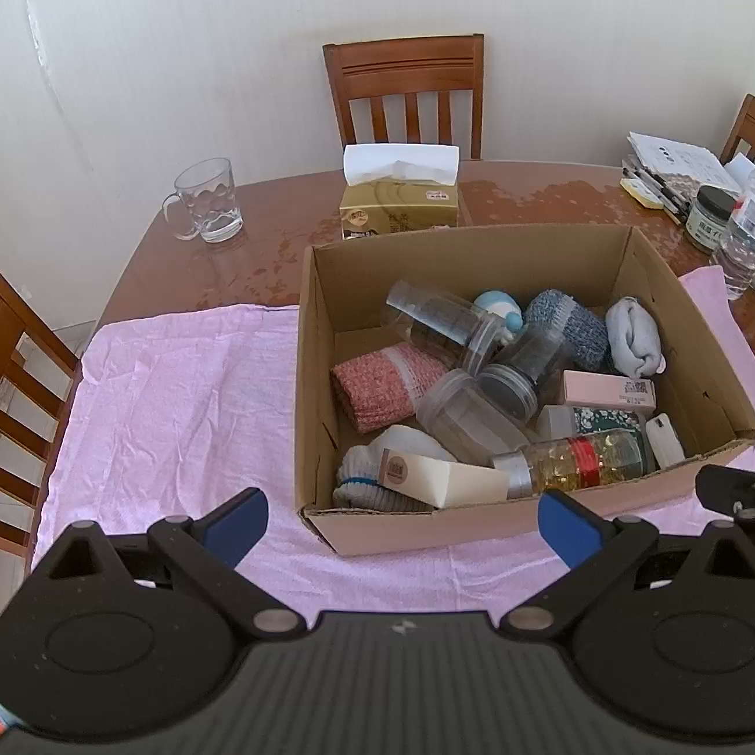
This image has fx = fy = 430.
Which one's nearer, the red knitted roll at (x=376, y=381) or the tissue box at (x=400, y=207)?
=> red knitted roll
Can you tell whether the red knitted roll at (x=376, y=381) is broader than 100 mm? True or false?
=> false
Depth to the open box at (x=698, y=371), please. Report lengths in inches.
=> 10.8
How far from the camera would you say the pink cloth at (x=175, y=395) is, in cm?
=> 37.0
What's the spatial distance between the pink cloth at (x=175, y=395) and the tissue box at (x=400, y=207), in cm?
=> 30.0
